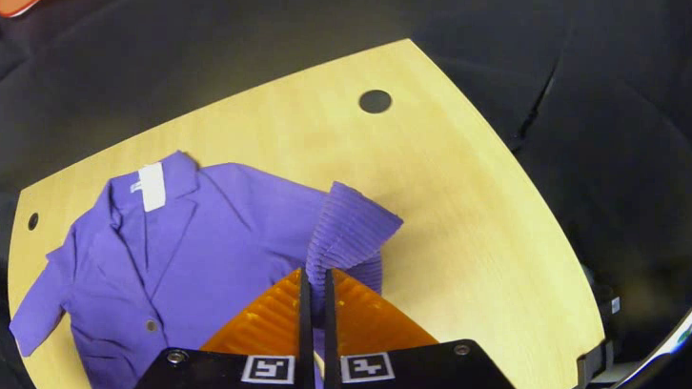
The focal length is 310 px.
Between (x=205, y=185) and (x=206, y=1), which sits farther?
(x=205, y=185)

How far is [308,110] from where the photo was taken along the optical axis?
490 millimetres

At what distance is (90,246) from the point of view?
38.6 cm

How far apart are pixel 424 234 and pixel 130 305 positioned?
0.422 metres

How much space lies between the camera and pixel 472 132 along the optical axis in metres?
0.426

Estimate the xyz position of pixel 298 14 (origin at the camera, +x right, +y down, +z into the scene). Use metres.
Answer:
(-0.062, -0.295, 0.370)

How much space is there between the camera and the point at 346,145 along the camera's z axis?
0.443m

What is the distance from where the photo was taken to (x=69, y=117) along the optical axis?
369 millimetres

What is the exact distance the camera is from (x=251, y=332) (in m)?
0.095

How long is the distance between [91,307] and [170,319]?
0.166 meters

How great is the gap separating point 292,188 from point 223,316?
21.4 centimetres

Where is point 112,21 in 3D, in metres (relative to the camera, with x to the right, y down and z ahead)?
(-0.294, -0.240, 0.242)

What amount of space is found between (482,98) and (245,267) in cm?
67.6

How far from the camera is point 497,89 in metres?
0.650

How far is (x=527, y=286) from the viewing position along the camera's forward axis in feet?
1.011

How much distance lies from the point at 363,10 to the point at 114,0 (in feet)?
1.212

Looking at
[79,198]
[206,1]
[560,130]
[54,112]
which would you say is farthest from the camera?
[560,130]

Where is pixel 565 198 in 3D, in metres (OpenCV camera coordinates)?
(0.669, 0.048, 0.755)

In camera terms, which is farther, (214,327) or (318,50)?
(318,50)

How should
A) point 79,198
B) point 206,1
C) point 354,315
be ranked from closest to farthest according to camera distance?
1. point 354,315
2. point 206,1
3. point 79,198

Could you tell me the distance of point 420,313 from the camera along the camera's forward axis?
1.036 ft

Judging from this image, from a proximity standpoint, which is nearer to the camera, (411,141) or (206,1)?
(206,1)

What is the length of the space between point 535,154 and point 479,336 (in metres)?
0.714
